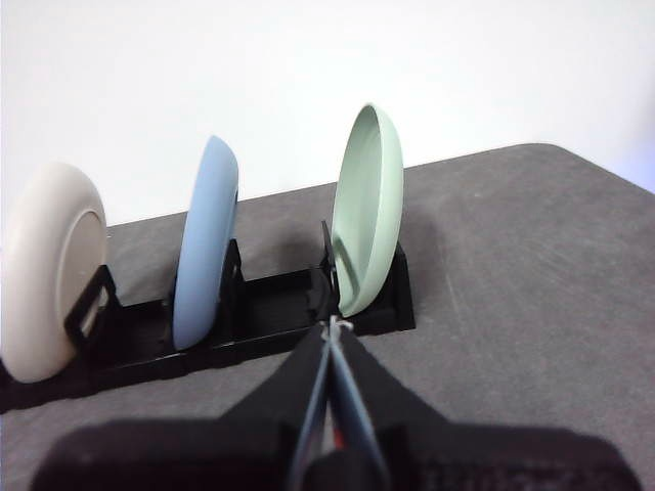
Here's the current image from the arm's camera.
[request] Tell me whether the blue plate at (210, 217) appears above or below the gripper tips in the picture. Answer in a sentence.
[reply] The blue plate at (210, 217) appears above the gripper tips in the picture.
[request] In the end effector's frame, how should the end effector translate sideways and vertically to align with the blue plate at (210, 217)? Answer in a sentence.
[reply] Move the gripper 3.7 in left and 1.3 in down.
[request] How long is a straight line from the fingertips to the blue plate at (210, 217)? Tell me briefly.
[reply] roughly 9.3 in
